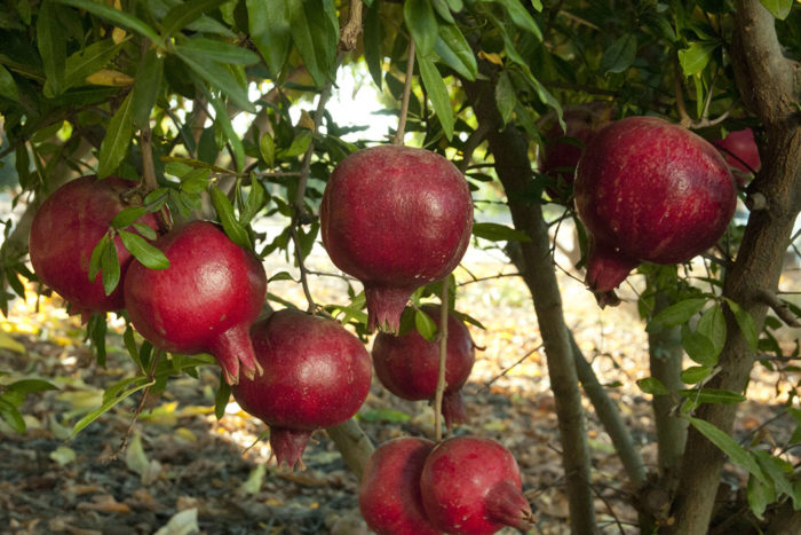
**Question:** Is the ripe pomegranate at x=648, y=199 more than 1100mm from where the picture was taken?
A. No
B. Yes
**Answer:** A

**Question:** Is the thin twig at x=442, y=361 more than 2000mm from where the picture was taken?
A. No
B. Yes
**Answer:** A

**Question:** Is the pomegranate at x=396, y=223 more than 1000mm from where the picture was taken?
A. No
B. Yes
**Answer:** A

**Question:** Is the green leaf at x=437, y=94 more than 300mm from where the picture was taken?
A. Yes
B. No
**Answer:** A

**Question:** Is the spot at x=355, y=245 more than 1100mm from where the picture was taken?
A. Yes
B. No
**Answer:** B

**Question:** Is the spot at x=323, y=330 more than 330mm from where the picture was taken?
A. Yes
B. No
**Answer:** A

